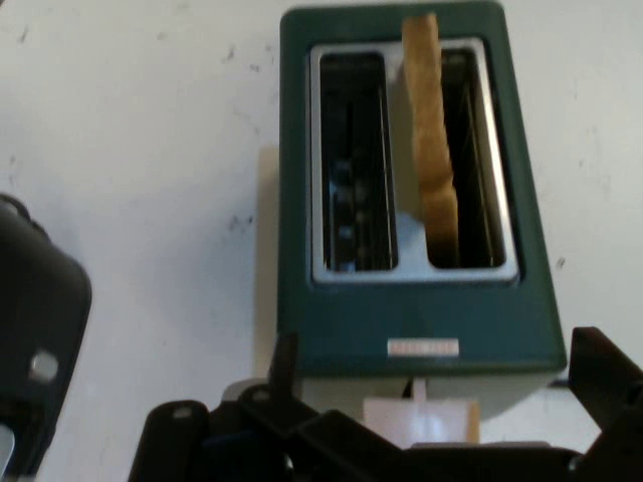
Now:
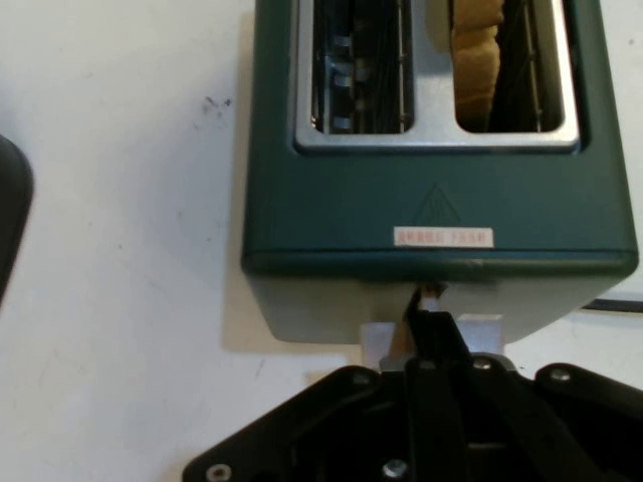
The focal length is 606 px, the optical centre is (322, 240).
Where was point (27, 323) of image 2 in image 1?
[86, 411]
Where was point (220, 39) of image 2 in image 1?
[243, 168]
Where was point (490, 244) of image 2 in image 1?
[457, 351]
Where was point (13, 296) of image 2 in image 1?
[74, 387]
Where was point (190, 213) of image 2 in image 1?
[220, 313]
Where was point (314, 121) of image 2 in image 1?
[326, 259]
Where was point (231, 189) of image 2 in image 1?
[254, 292]
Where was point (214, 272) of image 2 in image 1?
[241, 363]
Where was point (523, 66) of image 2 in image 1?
[480, 212]
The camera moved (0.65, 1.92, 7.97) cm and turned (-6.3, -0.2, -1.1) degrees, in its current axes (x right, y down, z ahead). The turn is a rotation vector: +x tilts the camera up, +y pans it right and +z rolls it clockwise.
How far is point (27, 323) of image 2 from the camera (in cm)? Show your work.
Match in image 1: (86, 411)
Lens distortion: small
Corrected for the turn = (86, 411) rotated by (6.3, 0.2, 1.1) degrees = (92, 336)
Disparity in x = 92 − 27 = 65 px
Pixels from centre = 92 − 322 = -230 px
Depth = (focal length × move right − pixels from centre × move ahead) ÷ disparity = (606 × 0.65 − (-230) × 7.97) ÷ 65 = (393.9 − (-1833.1)) ÷ 65 = 2227 ÷ 65 = 34.3 cm
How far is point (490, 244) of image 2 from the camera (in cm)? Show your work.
Match in image 1: (457, 351)
Lens distortion: small
Corrected for the turn = (457, 351) rotated by (6.3, 0.2, 1.1) degrees = (456, 286)
Disparity in y = 286 − 244 = 42 px
Pixels from centre = 286 − 240 = 46 px
Depth = (focal length × move down − pixels from centre × move ahead) ÷ disparity = (606 × 1.92 − 46 × 7.97) ÷ 42 = (1163.52 − 366.62) ÷ 42 = 796.9 ÷ 42 = 19.0 cm
